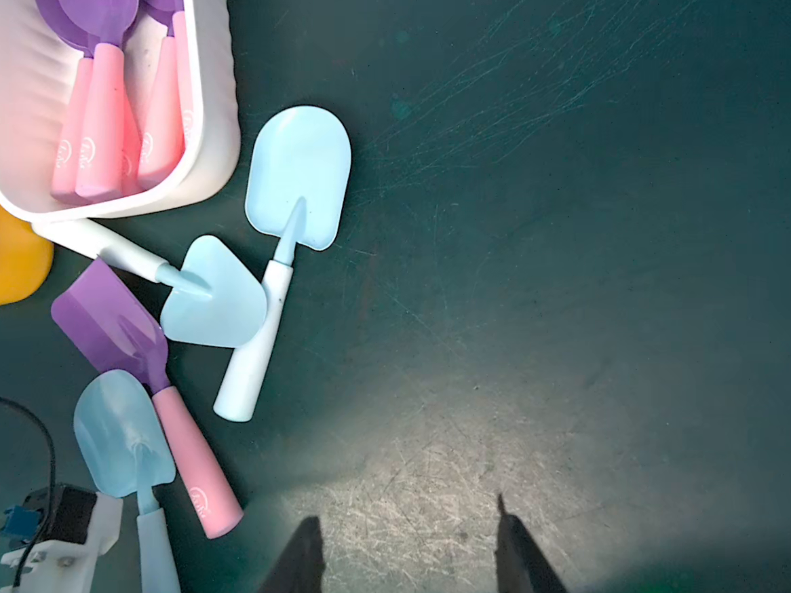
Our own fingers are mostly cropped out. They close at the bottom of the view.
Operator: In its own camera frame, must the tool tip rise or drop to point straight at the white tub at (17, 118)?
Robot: Up.
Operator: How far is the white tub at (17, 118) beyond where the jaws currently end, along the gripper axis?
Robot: 27.2 centimeters.
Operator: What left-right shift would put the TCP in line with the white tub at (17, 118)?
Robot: 27.0 centimeters left.
